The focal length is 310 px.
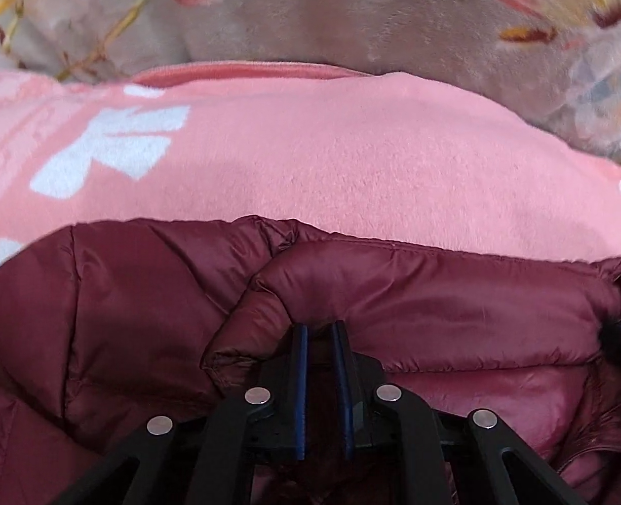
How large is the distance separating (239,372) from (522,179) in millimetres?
200

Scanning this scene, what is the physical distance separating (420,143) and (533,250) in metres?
0.09

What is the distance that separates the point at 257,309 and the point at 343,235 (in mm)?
50

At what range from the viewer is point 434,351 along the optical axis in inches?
4.11

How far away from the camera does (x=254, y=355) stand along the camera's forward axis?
102 mm

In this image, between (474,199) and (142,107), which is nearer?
(474,199)

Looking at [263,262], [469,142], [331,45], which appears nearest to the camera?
[263,262]

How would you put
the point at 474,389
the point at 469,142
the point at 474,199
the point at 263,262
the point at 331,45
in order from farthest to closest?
the point at 331,45 > the point at 469,142 > the point at 474,199 > the point at 263,262 > the point at 474,389

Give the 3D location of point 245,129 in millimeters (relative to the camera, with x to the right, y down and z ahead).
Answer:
(-39, -74, 175)

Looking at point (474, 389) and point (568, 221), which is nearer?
point (474, 389)

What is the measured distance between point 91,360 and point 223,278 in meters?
0.06

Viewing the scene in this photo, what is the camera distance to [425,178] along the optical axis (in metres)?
0.16

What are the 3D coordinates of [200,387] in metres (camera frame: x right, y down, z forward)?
(-0.037, 0.045, 0.093)

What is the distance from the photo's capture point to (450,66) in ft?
0.68

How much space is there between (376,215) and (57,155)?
0.20m

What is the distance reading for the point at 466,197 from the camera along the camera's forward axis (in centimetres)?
15.5

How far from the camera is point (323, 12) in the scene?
17.7cm

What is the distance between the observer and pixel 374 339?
0.357 ft

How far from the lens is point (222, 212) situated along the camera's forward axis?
0.14 meters

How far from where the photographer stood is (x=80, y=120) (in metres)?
0.17

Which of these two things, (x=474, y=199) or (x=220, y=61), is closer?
(x=474, y=199)

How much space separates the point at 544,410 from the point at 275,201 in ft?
0.51

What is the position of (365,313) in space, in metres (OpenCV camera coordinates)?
(0.021, 0.023, 0.114)
